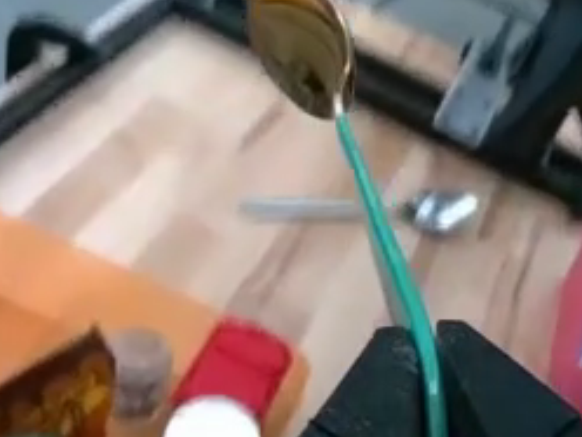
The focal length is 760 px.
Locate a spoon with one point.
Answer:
(299, 36)

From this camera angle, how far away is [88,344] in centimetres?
36.4

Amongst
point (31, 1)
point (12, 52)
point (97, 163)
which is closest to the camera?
point (97, 163)

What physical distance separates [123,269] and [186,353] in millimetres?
111

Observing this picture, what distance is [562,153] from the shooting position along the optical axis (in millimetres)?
745

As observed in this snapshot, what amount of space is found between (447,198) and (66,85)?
338mm

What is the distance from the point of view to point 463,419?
0.254ft

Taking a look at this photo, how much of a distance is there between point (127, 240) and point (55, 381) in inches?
8.35

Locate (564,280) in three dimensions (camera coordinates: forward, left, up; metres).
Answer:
(0.646, -0.238, -0.054)

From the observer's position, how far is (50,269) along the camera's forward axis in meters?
0.526

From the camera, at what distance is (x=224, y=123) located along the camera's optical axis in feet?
2.224

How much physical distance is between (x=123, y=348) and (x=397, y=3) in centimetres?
253.4

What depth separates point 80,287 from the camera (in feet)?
1.714

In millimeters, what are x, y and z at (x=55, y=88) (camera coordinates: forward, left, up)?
(638, 192, 107)

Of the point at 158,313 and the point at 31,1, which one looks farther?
the point at 31,1

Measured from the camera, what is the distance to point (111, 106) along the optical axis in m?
0.657

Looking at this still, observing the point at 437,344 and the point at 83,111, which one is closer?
the point at 437,344

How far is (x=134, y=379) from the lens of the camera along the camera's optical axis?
1.404ft
